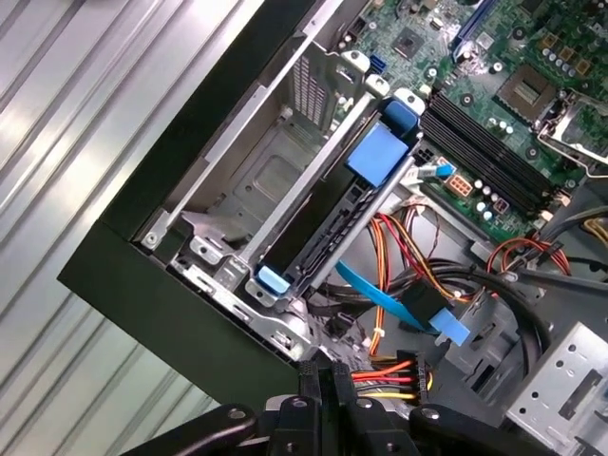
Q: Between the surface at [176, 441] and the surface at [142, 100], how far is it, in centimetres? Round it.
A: 33 cm
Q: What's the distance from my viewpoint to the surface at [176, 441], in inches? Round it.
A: 3 in
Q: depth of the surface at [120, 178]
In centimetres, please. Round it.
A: 35 cm
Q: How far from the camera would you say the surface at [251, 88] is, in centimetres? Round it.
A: 18 cm
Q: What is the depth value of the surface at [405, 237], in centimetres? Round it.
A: 28 cm
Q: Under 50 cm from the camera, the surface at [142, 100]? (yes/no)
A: yes
